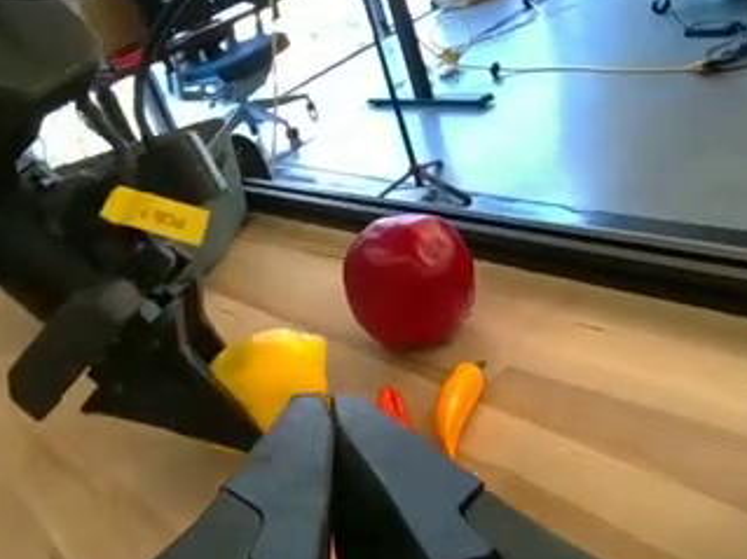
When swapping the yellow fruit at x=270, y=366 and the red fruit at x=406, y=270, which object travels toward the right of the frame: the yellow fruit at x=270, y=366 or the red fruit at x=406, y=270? the yellow fruit
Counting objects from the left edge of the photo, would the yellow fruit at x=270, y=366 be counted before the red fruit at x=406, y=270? yes
